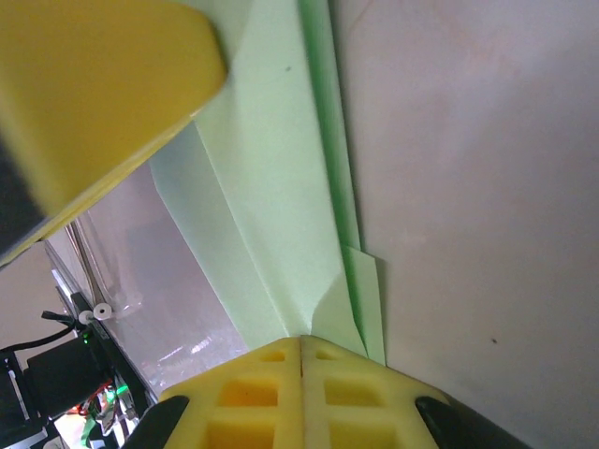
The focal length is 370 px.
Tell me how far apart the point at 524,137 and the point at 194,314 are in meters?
0.138

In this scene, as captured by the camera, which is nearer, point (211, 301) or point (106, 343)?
point (211, 301)

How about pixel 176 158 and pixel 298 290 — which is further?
pixel 176 158

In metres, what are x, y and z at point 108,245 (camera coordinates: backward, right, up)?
(-0.234, -0.121, -0.013)

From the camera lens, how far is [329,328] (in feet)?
0.276

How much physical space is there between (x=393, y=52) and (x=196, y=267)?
4.10 inches

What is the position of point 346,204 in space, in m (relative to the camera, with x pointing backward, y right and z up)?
(-0.068, 0.009, 0.004)

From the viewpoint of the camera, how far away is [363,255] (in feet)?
0.225

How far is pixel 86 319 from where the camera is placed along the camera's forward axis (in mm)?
395

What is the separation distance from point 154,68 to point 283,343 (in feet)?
0.205

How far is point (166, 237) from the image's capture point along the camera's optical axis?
0.148 metres

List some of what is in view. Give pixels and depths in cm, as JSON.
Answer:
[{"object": "paper", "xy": [281, 187], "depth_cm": 8.0}]

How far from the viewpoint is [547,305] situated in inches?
1.86

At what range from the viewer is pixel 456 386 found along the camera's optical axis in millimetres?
62

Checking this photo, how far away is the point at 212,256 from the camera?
12.1 cm

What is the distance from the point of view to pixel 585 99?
3.8 centimetres

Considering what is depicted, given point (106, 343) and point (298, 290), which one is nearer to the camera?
point (298, 290)

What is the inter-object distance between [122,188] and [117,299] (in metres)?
0.129
